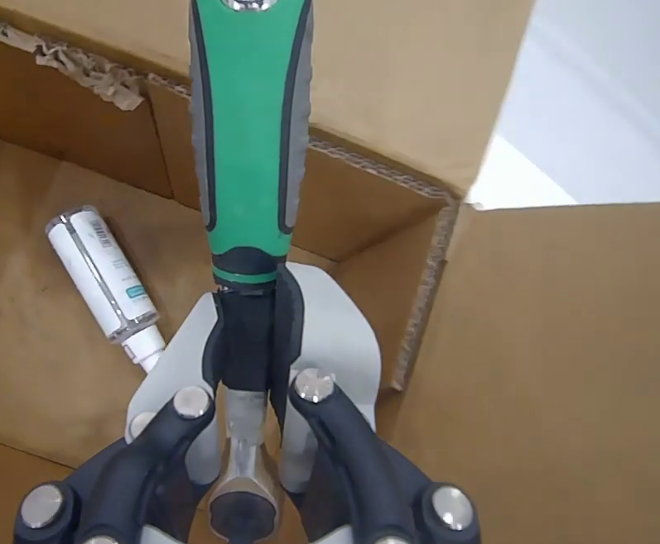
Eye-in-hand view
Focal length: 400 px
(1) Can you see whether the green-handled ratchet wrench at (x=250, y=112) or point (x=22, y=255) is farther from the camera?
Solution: point (x=22, y=255)
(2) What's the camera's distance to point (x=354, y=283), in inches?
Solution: approx. 10.7 in
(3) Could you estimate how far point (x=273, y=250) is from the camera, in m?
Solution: approx. 0.102 m
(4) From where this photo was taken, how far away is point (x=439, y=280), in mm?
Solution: approx. 197 mm
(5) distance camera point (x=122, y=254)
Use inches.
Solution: approx. 10.5 in
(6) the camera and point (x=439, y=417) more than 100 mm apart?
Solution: yes
